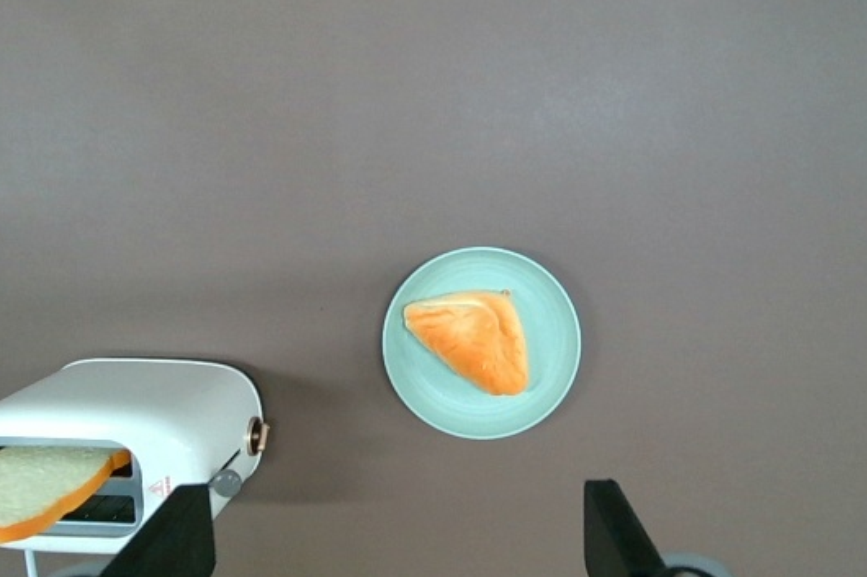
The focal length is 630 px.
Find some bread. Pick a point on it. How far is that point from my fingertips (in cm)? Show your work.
Where the fingertips would meet: pixel (404, 478), depth ≈ 15.5 cm
Bread: pixel (471, 329), depth ≈ 62.1 cm
Ahead = object depth − fingertip depth = 62.1 − 15.5 = 46.6 cm
Right of the fingertips ≈ 3.7 cm
Down from the fingertips ≈ 1.3 cm
Distance = √(ahead² + right² + down²) = √(46.6² + 3.7² + 1.3²) = 46.8 cm
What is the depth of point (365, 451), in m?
0.684
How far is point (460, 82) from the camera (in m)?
0.630
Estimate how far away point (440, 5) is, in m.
0.621
